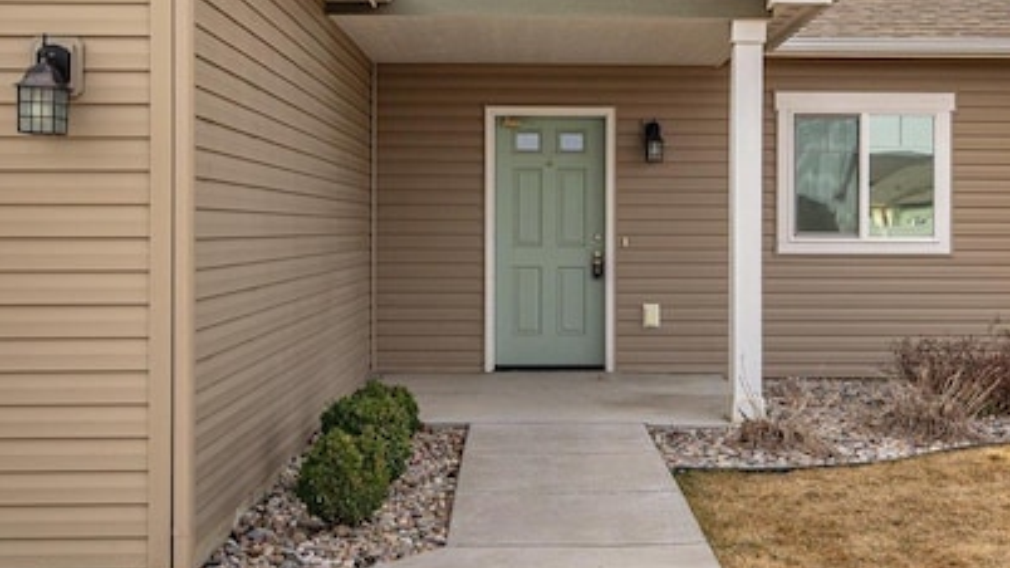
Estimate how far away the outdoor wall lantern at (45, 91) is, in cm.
353.1
